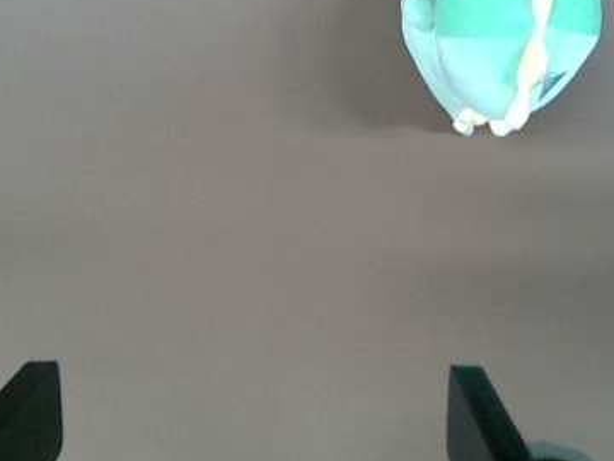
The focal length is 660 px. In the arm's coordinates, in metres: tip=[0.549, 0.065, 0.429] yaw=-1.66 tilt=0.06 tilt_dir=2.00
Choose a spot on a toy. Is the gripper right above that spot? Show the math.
Toy: pixel (502, 28)
Where the gripper would land: (310, 139)
Gap right in the picture ≈ 0.121 m
Gap up in the picture ≈ 0.091 m
Picture right, in the arm's axes = (cos(yaw), sin(yaw)) = (cos(-1.66), sin(-1.66)) = (-0.089, -0.996)
Picture up, in the arm's axes = (-sin(yaw), cos(yaw)) = (0.996, -0.089)
Move = gap right · picture right + gap up · picture up = 0.121 · (-0.089, -0.996) + 0.091 · (0.996, -0.089) = (0.080, -0.129) m
Goal = tip + move = (0.549, 0.065) + (0.080, -0.129) = (0.629, -0.064) m
Distance to move = √(0.080² + (-0.129)²) = 0.152 m
Lined up (within 0.02 m)? 0.152 ≥ 0.02, so no
